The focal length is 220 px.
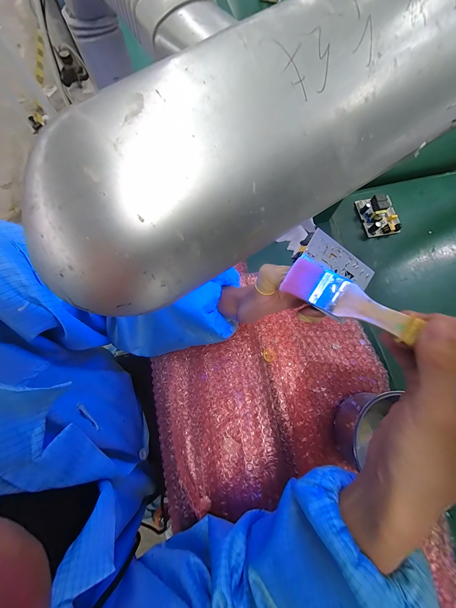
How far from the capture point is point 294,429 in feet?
1.02

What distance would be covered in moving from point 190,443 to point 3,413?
0.734ft

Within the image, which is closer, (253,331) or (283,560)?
(283,560)

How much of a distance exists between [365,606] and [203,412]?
0.733ft

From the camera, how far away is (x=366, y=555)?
0.498ft

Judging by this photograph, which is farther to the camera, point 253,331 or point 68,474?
point 253,331

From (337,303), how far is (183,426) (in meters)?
0.27

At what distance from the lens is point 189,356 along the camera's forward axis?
0.35m

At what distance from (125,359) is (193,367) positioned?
0.831 ft

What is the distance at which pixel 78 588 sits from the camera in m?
0.15

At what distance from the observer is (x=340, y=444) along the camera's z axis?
30.5 cm

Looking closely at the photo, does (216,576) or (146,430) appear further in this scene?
(146,430)

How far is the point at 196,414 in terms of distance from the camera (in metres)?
0.32

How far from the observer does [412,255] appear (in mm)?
414

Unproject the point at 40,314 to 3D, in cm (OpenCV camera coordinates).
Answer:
(-16.9, 0.9, 20.0)

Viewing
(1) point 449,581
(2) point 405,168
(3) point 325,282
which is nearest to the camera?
(3) point 325,282

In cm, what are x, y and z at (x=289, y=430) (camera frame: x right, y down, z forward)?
(8.6, 17.8, 31.0)

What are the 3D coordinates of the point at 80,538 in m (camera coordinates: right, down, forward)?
(-0.120, 0.191, 0.180)

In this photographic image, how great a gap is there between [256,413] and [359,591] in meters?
0.19

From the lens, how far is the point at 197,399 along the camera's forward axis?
0.33 meters

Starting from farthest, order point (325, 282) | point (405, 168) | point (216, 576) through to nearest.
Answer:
point (405, 168) → point (216, 576) → point (325, 282)

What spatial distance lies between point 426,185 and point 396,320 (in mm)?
489

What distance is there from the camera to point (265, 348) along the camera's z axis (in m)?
0.34
